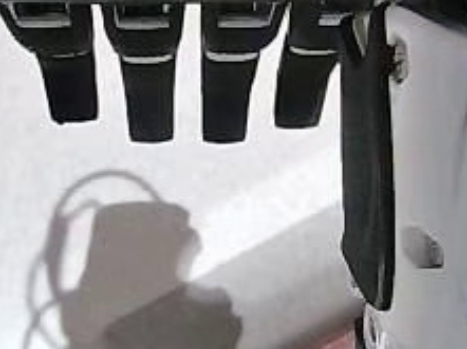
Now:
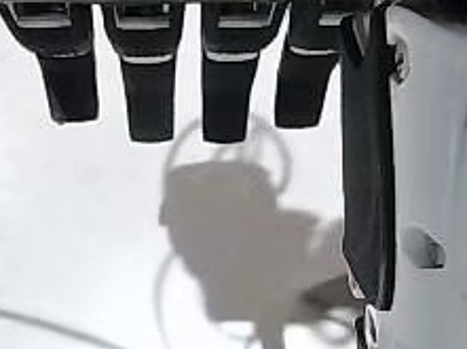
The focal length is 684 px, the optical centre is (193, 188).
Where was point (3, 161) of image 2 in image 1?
out of view
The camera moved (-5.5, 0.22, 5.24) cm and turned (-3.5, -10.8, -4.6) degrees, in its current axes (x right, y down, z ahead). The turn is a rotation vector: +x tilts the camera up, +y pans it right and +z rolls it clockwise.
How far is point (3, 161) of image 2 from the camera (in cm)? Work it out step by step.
Same point in image 1: out of view, so can't triangulate
Depth by eye ≈ 51.7 cm
